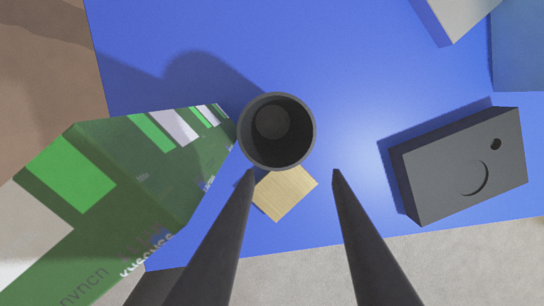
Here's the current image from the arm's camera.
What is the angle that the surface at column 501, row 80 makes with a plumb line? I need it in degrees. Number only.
0
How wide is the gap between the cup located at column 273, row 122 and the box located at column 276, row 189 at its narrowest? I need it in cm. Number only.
1.2
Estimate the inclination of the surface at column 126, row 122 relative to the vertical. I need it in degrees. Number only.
0
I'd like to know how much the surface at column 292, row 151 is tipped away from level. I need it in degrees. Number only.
83
